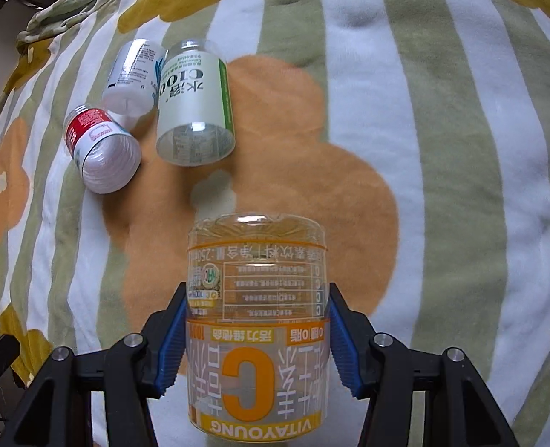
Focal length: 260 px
the point at (79, 82) vs the point at (354, 131), which is further away
[A] the point at (354, 131) [B] the point at (79, 82)
B
How far apart, point to point, are the point at (354, 131) and the point at (251, 192)?
[A] 19 cm [B] 9 cm [C] 40 cm [D] 4 cm
B
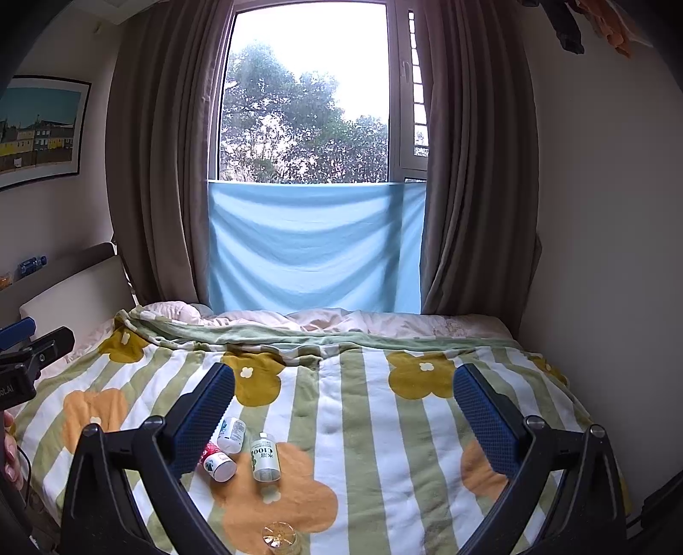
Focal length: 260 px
the point at (411, 248) vs the point at (192, 104), which is further away
[A] the point at (411, 248) [B] the point at (192, 104)
A
How far apart, point to point, are the point at (477, 276) and the point at (479, 464)?
[A] 82 cm [B] 40 cm
A
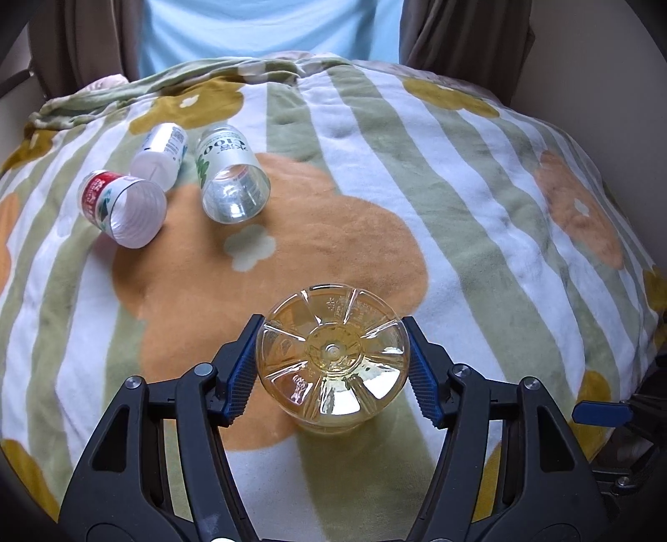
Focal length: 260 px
the point at (232, 210) vs the point at (313, 144), which is further away
[A] the point at (232, 210) [B] the point at (313, 144)
B
How far apart, point to point, are the point at (431, 399) and the point at (313, 144)?
[A] 32 cm [B] 69 cm
A
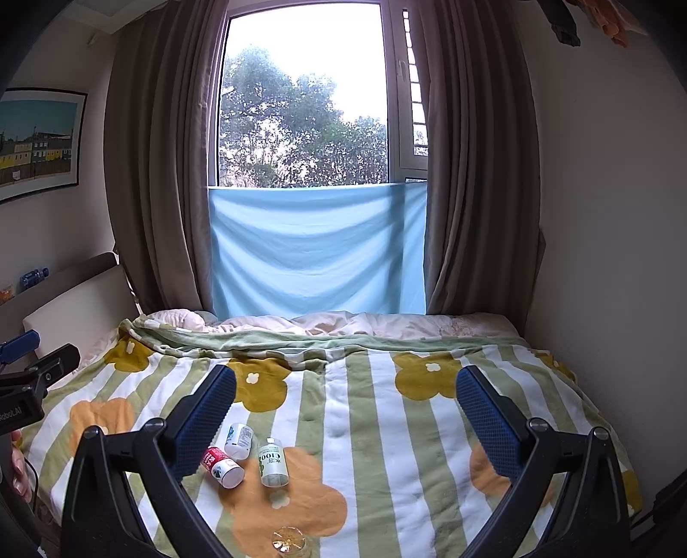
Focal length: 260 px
the point at (424, 468) vs the point at (447, 80), which is further away
[A] the point at (424, 468) [B] the point at (447, 80)
B
How far apart, point to point, are the point at (536, 283) and the point at (370, 323)?
[A] 154 cm [B] 81 cm
B
